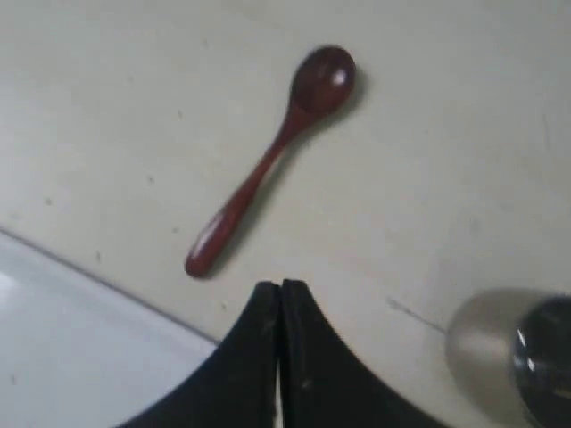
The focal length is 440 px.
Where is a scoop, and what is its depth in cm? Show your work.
Position in the image: (268, 165)
Endpoints: (200, 277), (344, 50)
Size in the image = sqrt((344 - 200)^2 + (277 - 50)^2) = 269 px
Physical size: about 17.8 cm
Distance from the camera = focal length * physical size / size in the image = 440 * 17.8 / 269 = 29.1 cm
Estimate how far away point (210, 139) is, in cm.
29.3
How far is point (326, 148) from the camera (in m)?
0.302
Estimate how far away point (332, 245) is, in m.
0.288
